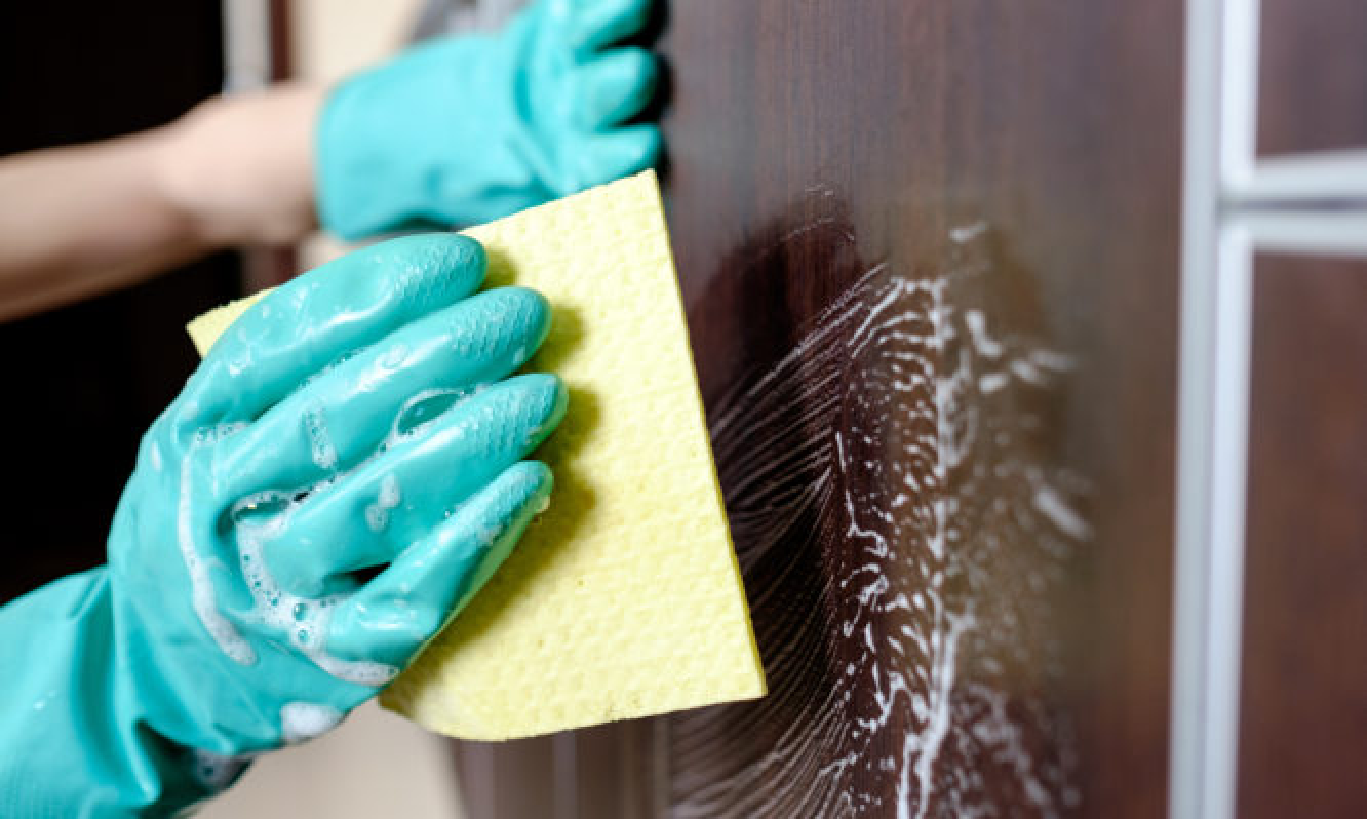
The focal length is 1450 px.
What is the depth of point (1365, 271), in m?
0.298
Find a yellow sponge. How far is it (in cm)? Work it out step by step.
Pixel: (608, 510)
Endpoints: (588, 723), (612, 185)
Size in the image = sqrt((612 - 588)^2 + (723 - 185)^2) = 539 px
Physical size ≈ 16.0 cm
Distance = focal length * physical size / size in the image = 1450 * 16.0 / 539 = 43.0 cm
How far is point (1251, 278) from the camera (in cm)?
31.5
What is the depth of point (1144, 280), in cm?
32.6
